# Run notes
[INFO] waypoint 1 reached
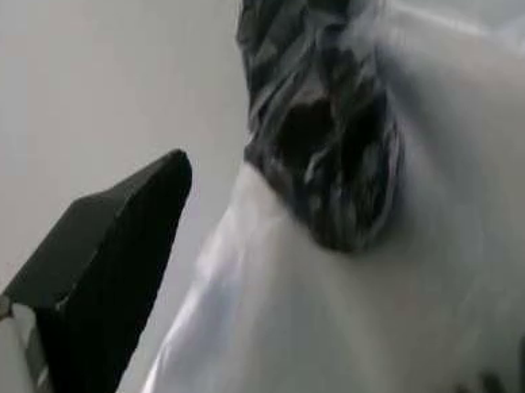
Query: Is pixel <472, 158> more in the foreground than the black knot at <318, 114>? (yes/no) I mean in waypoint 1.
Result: yes
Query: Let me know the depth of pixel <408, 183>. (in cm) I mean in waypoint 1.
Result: 15.8
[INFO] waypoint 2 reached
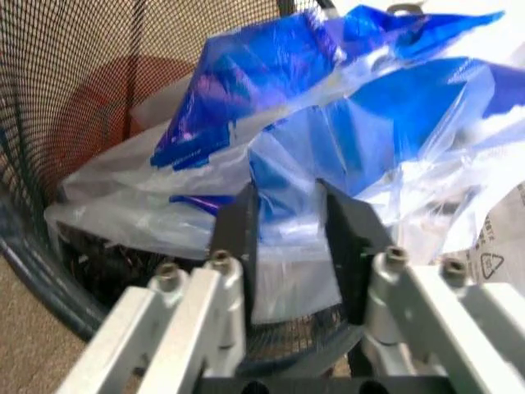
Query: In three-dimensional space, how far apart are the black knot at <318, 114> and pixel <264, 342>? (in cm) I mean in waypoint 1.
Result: 8.8
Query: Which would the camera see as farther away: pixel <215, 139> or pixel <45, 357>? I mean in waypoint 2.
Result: pixel <45, 357>
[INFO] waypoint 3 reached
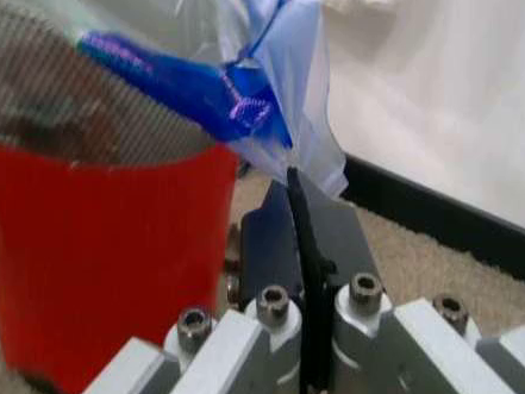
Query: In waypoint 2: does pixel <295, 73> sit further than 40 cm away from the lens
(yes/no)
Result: no
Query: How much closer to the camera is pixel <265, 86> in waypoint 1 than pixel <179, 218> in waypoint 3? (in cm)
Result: 5.2
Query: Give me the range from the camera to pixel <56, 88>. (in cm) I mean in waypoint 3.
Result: 18.6
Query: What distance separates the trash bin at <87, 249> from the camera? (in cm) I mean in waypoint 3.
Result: 22.2
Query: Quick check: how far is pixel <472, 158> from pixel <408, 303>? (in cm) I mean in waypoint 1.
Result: 5.2
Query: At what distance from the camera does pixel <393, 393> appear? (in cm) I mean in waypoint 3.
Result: 8.2
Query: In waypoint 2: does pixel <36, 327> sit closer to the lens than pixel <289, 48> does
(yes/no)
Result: no
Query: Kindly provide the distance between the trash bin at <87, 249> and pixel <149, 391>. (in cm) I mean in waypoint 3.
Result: 17.0
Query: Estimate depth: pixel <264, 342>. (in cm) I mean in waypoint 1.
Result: 20.8
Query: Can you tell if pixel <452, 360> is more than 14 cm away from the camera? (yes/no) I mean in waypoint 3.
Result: no
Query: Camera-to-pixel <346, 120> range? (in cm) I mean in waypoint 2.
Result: 14.0
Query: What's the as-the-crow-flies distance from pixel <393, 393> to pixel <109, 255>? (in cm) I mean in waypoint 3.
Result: 18.6
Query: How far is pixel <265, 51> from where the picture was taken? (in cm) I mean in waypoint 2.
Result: 15.0
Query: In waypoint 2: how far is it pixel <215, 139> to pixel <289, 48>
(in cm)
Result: 5.7
